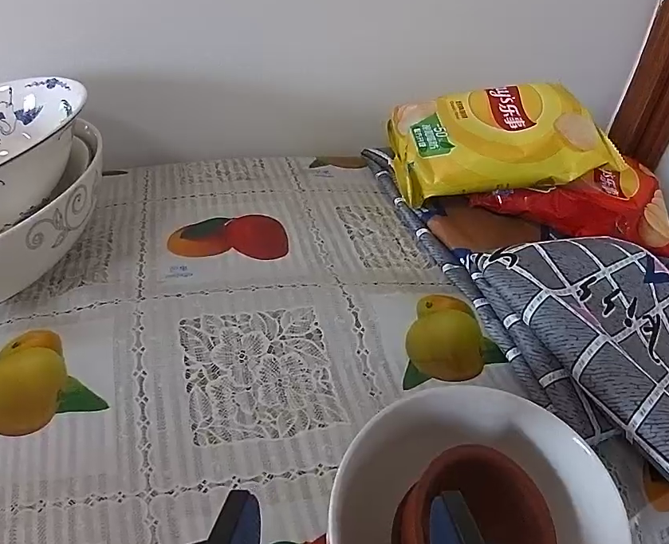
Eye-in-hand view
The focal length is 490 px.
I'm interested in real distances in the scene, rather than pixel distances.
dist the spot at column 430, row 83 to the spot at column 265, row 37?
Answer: 17 centimetres
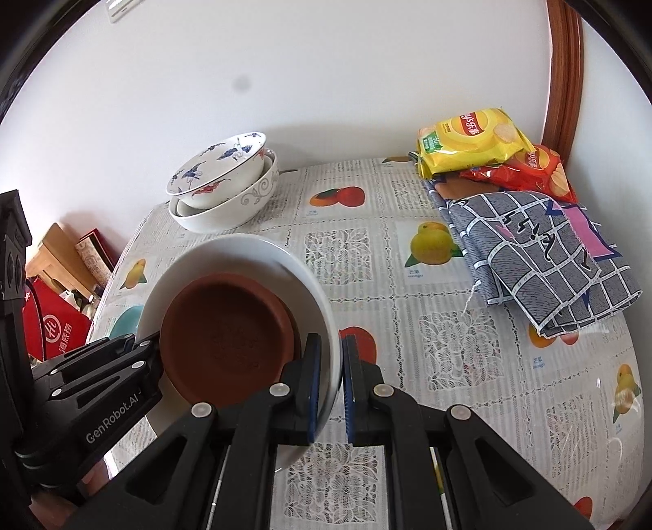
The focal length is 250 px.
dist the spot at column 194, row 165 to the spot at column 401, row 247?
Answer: 39 centimetres
